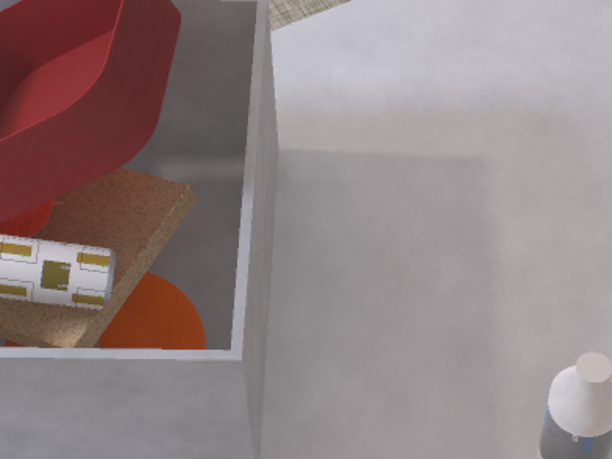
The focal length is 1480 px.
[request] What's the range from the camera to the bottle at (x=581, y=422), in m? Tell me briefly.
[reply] Somewhere near 1.23 m.
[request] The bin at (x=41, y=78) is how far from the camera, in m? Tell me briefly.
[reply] About 1.40 m from the camera.
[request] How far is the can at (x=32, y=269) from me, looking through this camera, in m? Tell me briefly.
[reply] 1.25 m, roughly.
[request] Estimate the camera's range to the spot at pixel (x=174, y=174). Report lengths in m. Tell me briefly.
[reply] I'd say 1.54 m.
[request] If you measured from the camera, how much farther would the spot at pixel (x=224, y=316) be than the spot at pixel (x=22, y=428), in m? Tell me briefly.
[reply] About 0.19 m further away.
